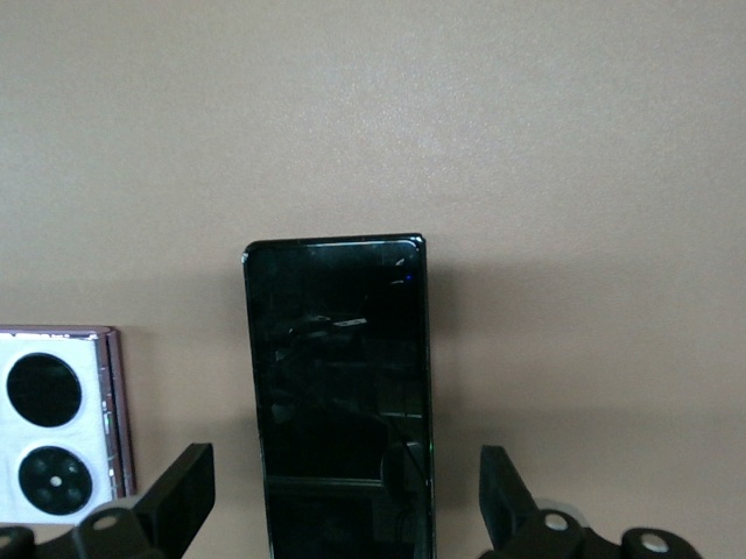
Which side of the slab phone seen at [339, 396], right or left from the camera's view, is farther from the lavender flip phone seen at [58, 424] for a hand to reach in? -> Right
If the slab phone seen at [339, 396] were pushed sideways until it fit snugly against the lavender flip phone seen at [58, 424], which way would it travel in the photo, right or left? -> Left
